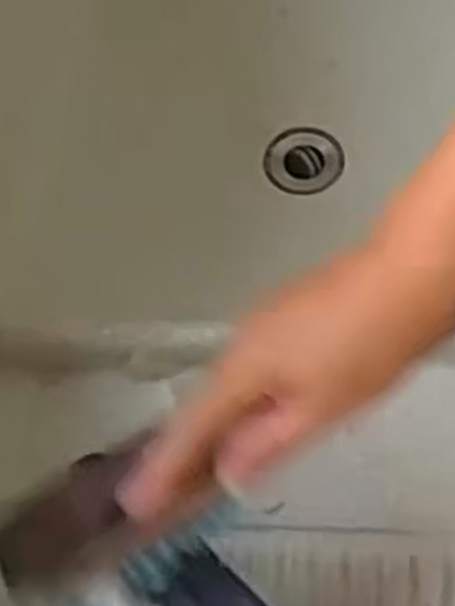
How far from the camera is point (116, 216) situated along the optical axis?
2.885ft

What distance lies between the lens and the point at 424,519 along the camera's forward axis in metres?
0.543

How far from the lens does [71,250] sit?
0.871m

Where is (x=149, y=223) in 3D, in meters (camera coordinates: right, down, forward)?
(-0.067, -0.070, 0.884)

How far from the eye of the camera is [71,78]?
85.3 cm

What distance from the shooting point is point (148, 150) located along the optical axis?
2.889 ft

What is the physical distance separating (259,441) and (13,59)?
1.709 feet

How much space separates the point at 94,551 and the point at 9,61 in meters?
0.513

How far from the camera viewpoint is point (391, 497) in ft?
1.814

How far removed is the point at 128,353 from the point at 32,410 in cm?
6.7

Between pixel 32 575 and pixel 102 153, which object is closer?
pixel 32 575

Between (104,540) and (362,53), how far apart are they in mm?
555

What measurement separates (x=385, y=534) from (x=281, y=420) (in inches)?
6.28

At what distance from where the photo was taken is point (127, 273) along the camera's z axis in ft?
2.893

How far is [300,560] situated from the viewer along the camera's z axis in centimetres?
55.1

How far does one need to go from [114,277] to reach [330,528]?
0.386 meters

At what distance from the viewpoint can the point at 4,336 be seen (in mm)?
626

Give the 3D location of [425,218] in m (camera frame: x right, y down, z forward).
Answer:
(0.076, -0.033, 0.387)

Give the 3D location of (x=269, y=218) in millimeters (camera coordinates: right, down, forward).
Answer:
(37, -76, 895)
